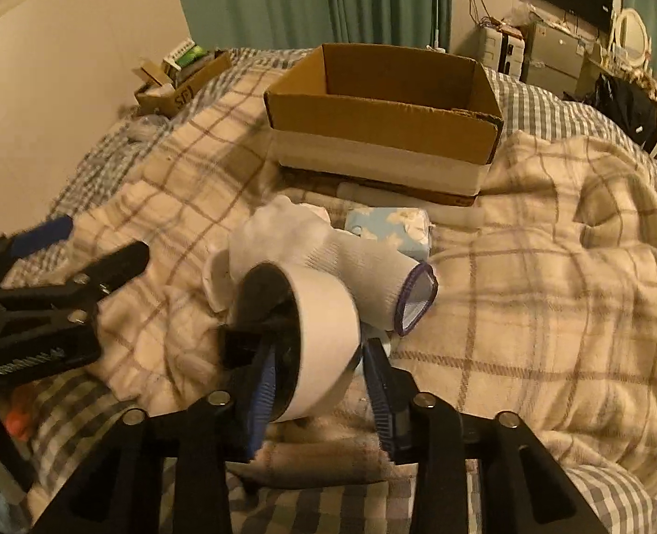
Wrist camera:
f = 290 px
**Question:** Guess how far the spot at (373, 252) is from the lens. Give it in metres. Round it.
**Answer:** 0.15

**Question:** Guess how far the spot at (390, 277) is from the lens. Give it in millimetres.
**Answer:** 135

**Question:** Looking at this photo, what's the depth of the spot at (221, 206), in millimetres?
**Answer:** 300

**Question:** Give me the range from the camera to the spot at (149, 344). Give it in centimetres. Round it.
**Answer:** 20

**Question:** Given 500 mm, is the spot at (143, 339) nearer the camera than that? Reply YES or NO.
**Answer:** YES

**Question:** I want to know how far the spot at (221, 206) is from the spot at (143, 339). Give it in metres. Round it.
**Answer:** 0.17

